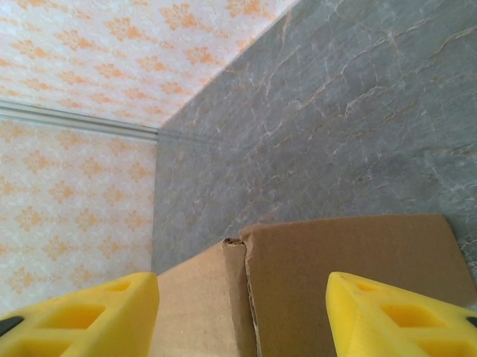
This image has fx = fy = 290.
Operator: What is the remaining forward travel for the fingers to reach the box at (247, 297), in centimeters? Format: JSON
Robot: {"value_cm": 0.6}
Operator: How far do I shift left or right to line up with the box, in centimeters? Format: JSON Positive means right.
Robot: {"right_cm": 0.2}
